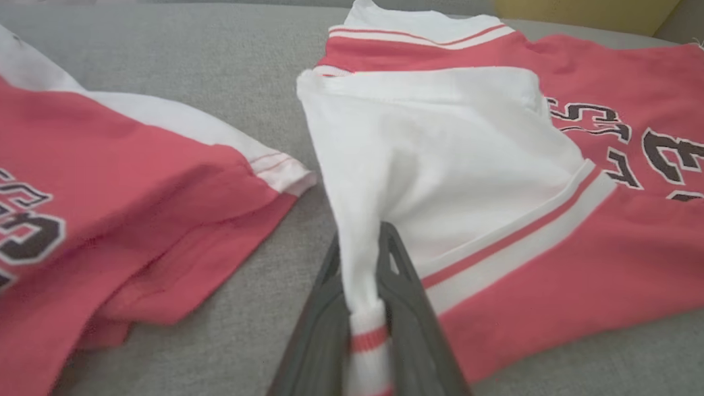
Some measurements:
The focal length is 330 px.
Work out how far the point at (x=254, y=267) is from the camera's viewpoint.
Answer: 12.7 cm
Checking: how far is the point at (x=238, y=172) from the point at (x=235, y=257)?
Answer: 3.2 cm
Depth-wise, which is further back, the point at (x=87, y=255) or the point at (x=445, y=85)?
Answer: The point at (x=445, y=85)
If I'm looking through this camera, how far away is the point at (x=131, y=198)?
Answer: 10.5 cm
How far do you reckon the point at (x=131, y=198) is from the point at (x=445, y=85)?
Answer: 13.3 cm
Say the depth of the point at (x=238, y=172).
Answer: 12.3 cm
